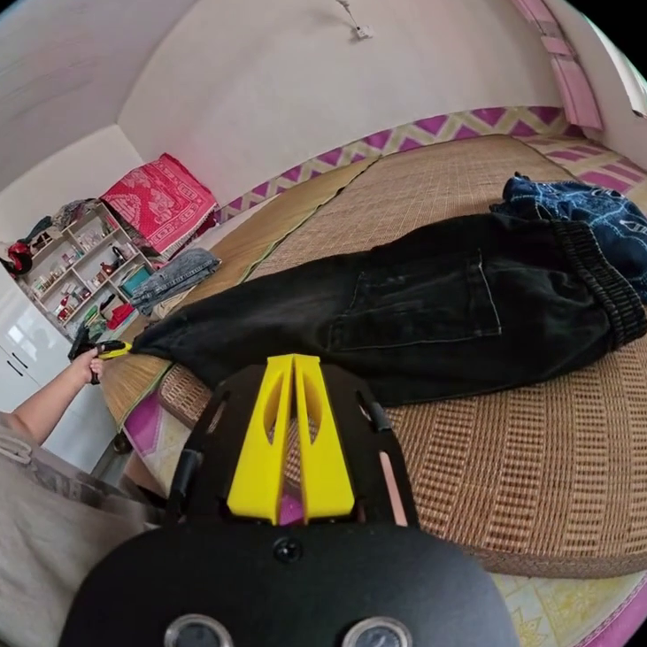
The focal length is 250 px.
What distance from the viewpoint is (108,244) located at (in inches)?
87.05

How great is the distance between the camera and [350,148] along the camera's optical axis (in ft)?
5.872

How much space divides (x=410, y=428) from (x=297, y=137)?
7.849 feet

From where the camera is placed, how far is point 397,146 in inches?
63.32

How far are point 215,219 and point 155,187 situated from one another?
2.780 ft

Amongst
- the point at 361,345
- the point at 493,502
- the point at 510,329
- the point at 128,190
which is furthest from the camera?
the point at 128,190

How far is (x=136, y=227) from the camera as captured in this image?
219.2cm

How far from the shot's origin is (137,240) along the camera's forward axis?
2327 mm

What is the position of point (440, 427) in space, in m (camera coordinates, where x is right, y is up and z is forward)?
(0.129, -0.107, 0.243)

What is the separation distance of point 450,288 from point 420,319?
63mm

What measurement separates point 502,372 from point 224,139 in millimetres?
2920

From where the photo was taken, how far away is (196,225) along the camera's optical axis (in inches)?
102.31

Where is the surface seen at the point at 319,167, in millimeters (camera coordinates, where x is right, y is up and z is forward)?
(-4, 1356, 2010)

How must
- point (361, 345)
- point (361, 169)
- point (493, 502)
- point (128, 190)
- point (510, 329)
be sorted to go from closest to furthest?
point (493, 502) → point (510, 329) → point (361, 345) → point (361, 169) → point (128, 190)

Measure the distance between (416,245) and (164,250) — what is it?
9.191ft

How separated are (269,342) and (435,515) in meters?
0.349

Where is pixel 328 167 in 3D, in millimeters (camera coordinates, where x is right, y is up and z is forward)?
(70, 1330, 1974)

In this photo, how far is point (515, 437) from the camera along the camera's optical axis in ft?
0.640

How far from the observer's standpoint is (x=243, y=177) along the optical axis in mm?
2382

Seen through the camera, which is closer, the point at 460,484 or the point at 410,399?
the point at 460,484

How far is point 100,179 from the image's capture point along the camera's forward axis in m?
2.045

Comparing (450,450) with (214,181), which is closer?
(450,450)

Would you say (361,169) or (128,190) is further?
(128,190)
